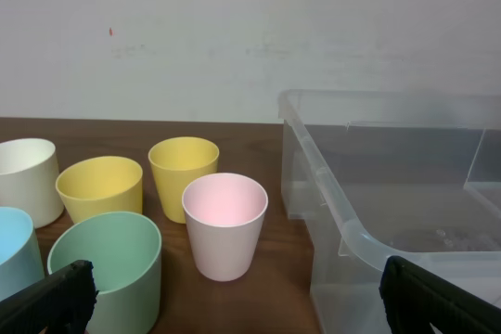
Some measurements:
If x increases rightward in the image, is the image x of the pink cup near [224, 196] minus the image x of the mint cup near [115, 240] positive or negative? positive
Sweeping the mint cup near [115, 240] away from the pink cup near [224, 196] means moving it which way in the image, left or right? left
